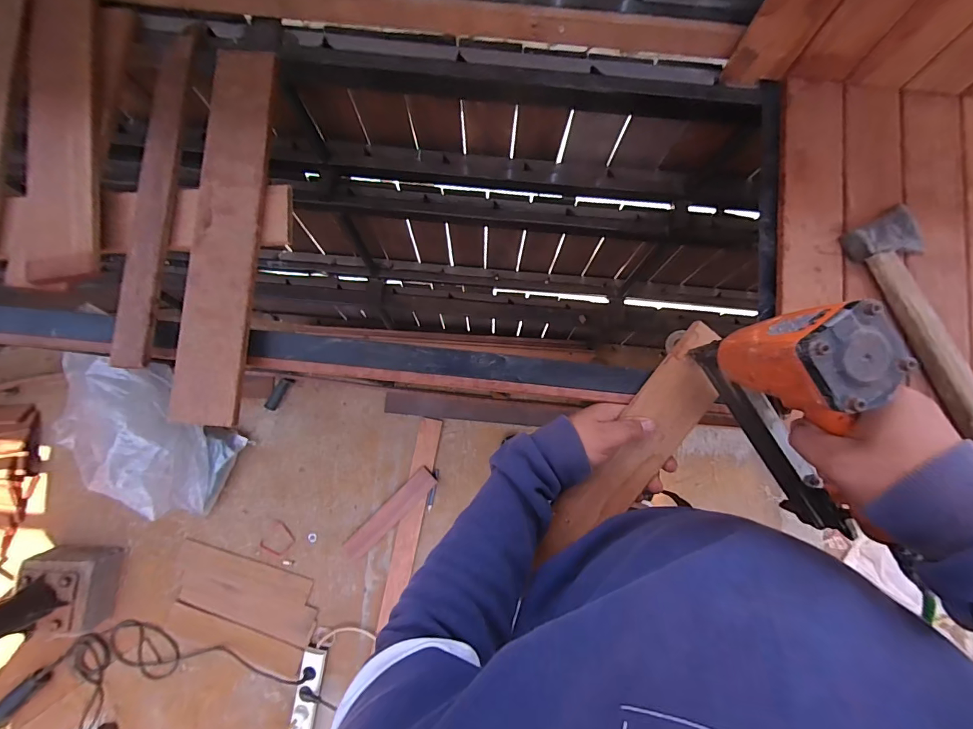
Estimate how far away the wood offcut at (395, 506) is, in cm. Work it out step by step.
Endpoints: (350, 554), (433, 472)
Actual size ~ 35.0 cm
Size in the image = sqrt((433 - 350)**2 + (554 - 472)**2) = 117 px
Focal length ~ 410 px
Depth = focal length * actual size / size in the image = 410 * 35.0 / 117 = 122.6 cm
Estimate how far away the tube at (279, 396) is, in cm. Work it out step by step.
Endpoints: (288, 378), (267, 410)
Actual size ~ 11.8 cm
Size in the image = sqrt((288 - 267)**2 + (410 - 378)**2) = 38 px
Depth = focal length * actual size / size in the image = 410 * 11.8 / 38 = 127.3 cm
